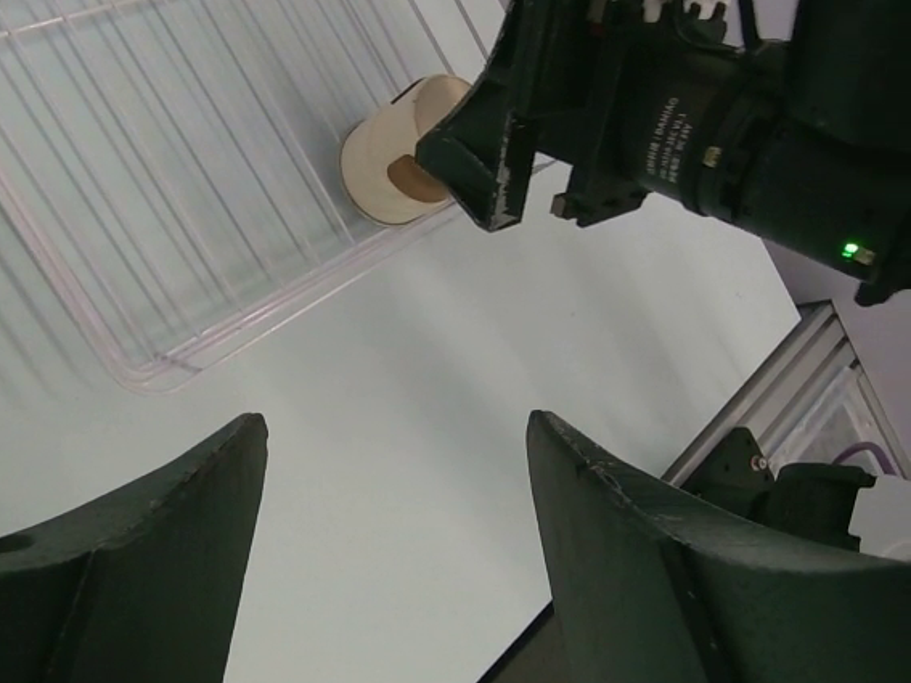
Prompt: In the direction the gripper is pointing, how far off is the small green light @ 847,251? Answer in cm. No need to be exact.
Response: 7 centimeters

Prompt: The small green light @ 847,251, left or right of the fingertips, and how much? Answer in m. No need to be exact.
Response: Right 0.15 meters

